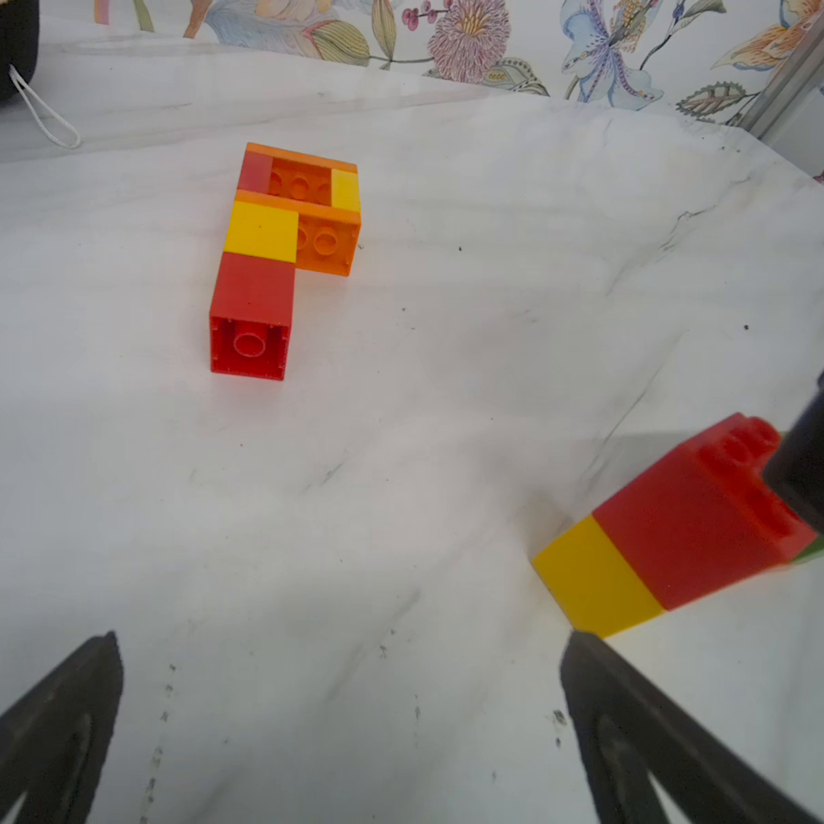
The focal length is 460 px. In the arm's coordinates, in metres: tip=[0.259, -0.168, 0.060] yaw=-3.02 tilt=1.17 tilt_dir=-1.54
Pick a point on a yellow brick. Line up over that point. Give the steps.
Yellow brick: at (590, 579)
Where the gripper would land: (306, 707)
Gap right in the picture ≈ 0.090 m
Gap up in the picture ≈ 0.033 m
Picture right, in the arm's axes = (cos(yaw), sin(yaw)) = (cos(-3.02), sin(-3.02)) = (-0.993, -0.121)
Picture up, in the arm's axes = (-sin(yaw), cos(yaw)) = (0.121, -0.993)
Move = gap right × picture right + gap up × picture up = 0.090 × (-0.993, -0.121) + 0.033 × (0.121, -0.993) = (-0.085, -0.044) m
New position = tip + move = (0.259, -0.168) + (-0.085, -0.044) = (0.174, -0.212) m
Distance to move = √((-0.085)² + (-0.044)²) = 0.096 m
Lined up before moving (within 0.02 m)? 0.096 ≥ 0.02, so no
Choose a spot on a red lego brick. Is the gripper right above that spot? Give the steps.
Red lego brick: at (700, 527)
Where the gripper would land: (306, 707)
Gap right in the picture ≈ 0.090 m
Gap up in the picture ≈ 0.030 m
Picture right, in the arm's axes = (cos(yaw), sin(yaw)) = (cos(-3.02), sin(-3.02)) = (-0.993, -0.121)
Picture up, in the arm's axes = (-sin(yaw), cos(yaw)) = (0.121, -0.993)
Move = gap right × picture right + gap up × picture up = 0.090 × (-0.993, -0.121) + 0.030 × (0.121, -0.993) = (-0.086, -0.041) m
New position = tip + move = (0.259, -0.168) + (-0.086, -0.041) = (0.173, -0.209) m
Distance to move = √((-0.086)² + (-0.041)²) = 0.095 m
Lined up (within 0.02 m)? 0.095 ≥ 0.02, so no
